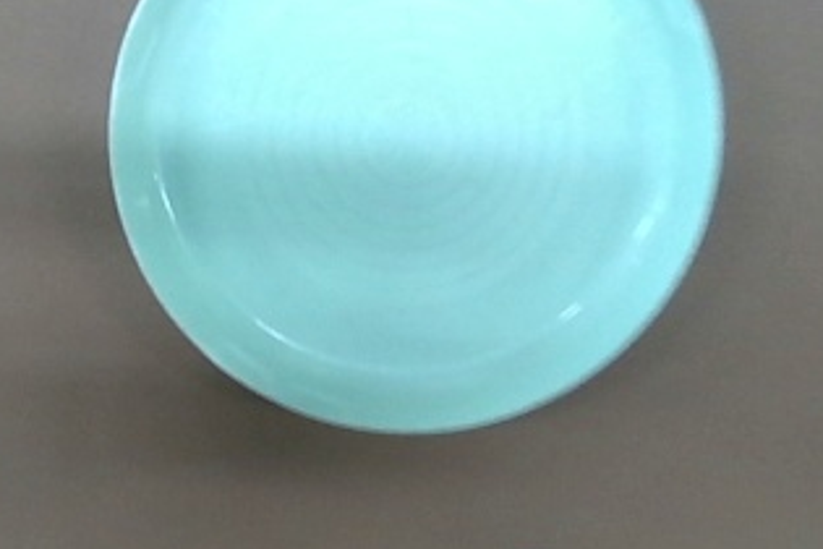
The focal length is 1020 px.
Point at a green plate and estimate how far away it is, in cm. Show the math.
Pixel: (416, 124)
Edge pixels: (111, 130), (719, 130)
Apparent size = 719 - 111 = 608 px
Real size: about 18.4 cm
Distance = focal length * real size / apparent size = 1020 * 18.4 / 608 = 30.9 cm
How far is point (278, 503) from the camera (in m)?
0.348
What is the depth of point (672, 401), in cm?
33.4
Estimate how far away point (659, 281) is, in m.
0.313
